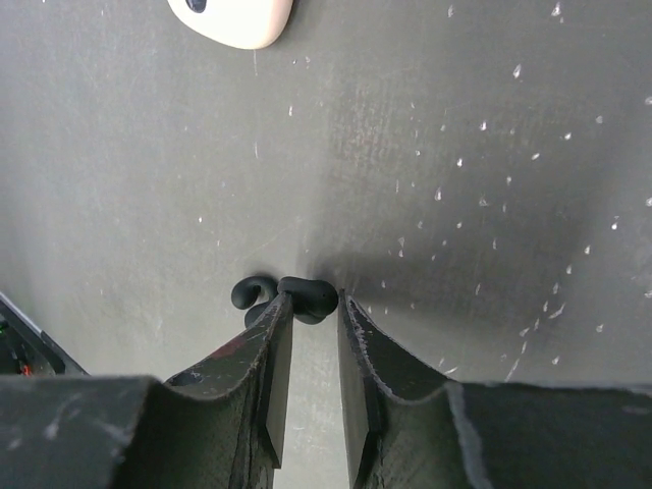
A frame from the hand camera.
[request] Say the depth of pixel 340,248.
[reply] About 6.0 in.
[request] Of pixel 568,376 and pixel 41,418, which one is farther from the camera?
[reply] Pixel 568,376.
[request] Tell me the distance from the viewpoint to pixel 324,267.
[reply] About 6.3 in.
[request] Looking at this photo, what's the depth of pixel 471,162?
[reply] About 4.6 in.
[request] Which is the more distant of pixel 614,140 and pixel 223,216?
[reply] Pixel 223,216.
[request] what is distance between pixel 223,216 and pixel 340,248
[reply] About 2.6 in.
